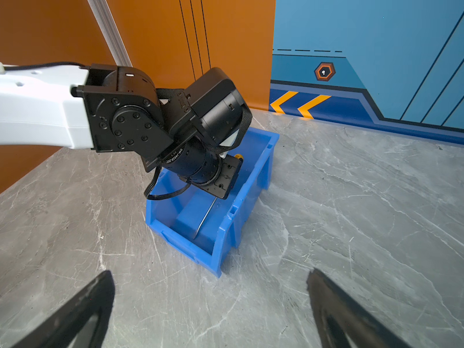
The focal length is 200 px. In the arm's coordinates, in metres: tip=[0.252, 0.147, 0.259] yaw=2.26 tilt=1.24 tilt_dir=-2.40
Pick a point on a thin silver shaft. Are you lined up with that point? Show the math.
Thin silver shaft: at (206, 215)
Where the gripper would land if lowered vertically: (237, 337)
Gap right in the picture ~ -0.045 m
Gap up in the picture ~ 0.182 m
Picture right, in the arm's axes = (cos(yaw), sin(yaw)) = (cos(2.26), sin(2.26)) = (-0.636, 0.772)
Picture up, in the arm's axes = (-sin(yaw), cos(yaw)) = (-0.772, -0.636)
Move = gap right * picture right + gap up * picture up = -0.045 * (-0.636, 0.772) + 0.182 * (-0.772, -0.636) = (-0.112, -0.150) m
Target = tip + move = (0.252, 0.147) + (-0.112, -0.150) = (0.140, -0.003) m
Length of the move = sqrt((-0.112)**2 + (-0.150)**2) = 0.187 m
Lined up (within 0.02 m)? 0.187 >= 0.02, so no
